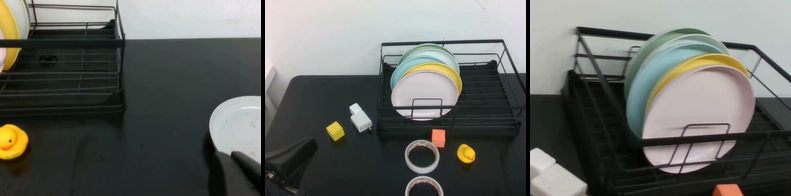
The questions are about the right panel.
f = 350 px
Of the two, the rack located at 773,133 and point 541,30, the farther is point 541,30.
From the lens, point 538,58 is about 66 centimetres away.
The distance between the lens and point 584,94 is 69 centimetres.
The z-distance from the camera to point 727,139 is 50 centimetres.
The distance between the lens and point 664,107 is 54 centimetres.
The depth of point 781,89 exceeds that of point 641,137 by 45 centimetres.
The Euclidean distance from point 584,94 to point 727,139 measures 32 centimetres.
